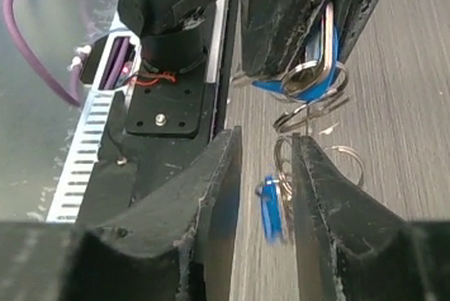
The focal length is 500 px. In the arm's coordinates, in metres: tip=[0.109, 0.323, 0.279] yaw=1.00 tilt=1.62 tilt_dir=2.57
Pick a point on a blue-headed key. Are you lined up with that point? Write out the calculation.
Blue-headed key: pixel (330, 55)
Where the gripper would land if lowered straight down: (263, 144)
Error right in the image ≈ 0.015 m
Error up in the image ≈ -0.003 m
Image right, in the arm's axes = (cos(yaw), sin(yaw)) = (cos(1.00), sin(1.00)) = (0.540, 0.841)
Image up, in the arm's axes = (-sin(yaw), cos(yaw)) = (-0.841, 0.540)
Move = error right × image right + error up × image up = 0.015 × (0.540, 0.841) + (-0.003) × (-0.841, 0.540) = (0.011, 0.011) m
New position = tip + move = (0.109, 0.323) + (0.011, 0.011) = (0.120, 0.334) m
Distance to move = √(0.011² + 0.011²) = 0.016 m
Lined up (within 0.02 m)? 0.016 < 0.02, so yes
